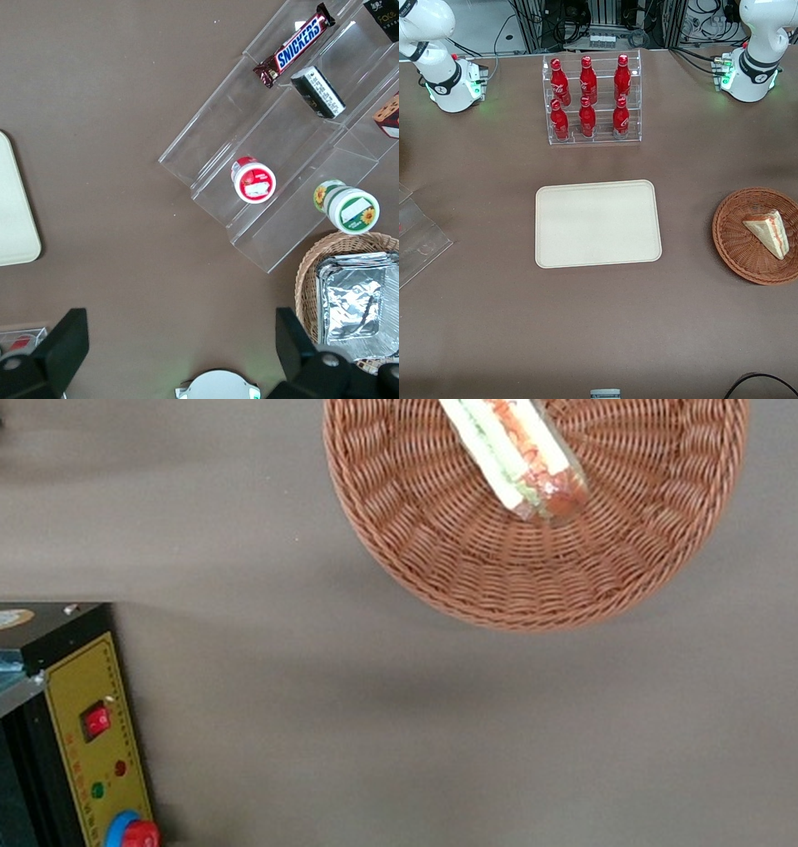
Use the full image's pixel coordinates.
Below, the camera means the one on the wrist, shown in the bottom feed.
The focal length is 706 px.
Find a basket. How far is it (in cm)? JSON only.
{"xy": [633, 519], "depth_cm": 54.5}
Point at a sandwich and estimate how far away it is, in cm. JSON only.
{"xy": [507, 423], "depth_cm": 44.2}
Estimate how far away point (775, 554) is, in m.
0.567
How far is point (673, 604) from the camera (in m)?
0.586
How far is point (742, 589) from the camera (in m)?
0.579
